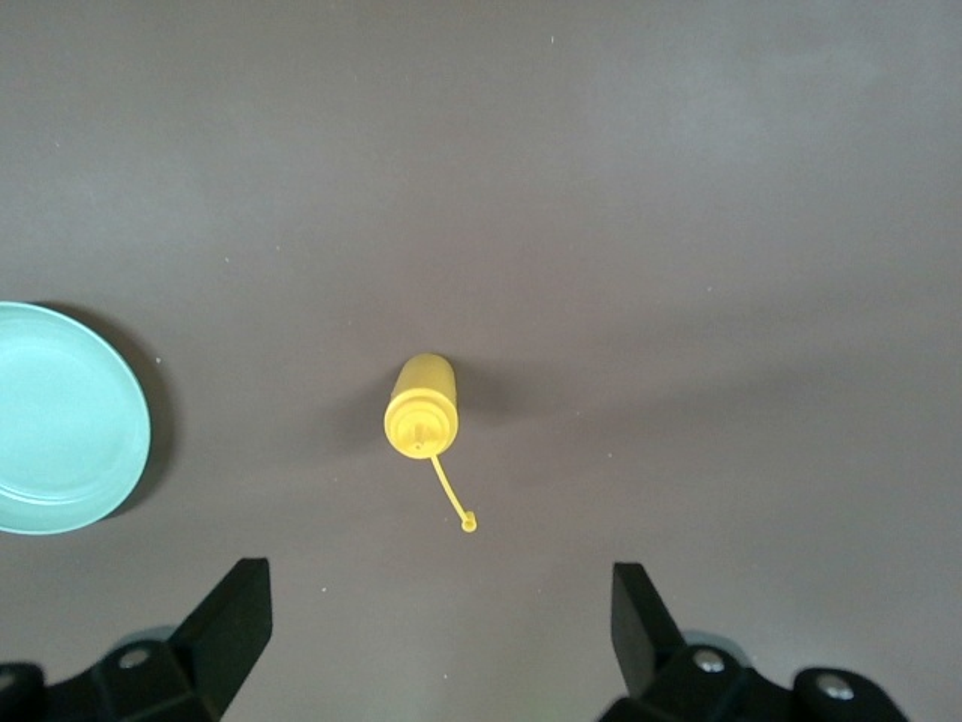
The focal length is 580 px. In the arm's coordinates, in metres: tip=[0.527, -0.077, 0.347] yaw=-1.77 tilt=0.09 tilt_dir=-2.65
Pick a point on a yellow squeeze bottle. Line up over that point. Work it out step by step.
Yellow squeeze bottle: pixel (423, 409)
Where the gripper would land: (445, 390)
Offset right in the picture ≈ -0.014 m
Offset up in the picture ≈ -0.005 m
Picture right, in the arm's axes = (cos(yaw), sin(yaw)) = (cos(-1.77), sin(-1.77)) = (-0.198, -0.980)
Picture up, in the arm's axes = (-sin(yaw), cos(yaw)) = (0.980, -0.198)
Move = offset right × picture right + offset up × picture up = -0.014 × (-0.198, -0.980) + (-0.005) × (0.980, -0.198) = (-0.002, 0.015) m
New position = tip + move = (0.527, -0.077) + (-0.002, 0.015) = (0.525, -0.062) m
Distance to move = √((-0.002)² + 0.015²) = 0.015 m
Lined up already (within 0.02 m)? 0.015 < 0.02, so yes
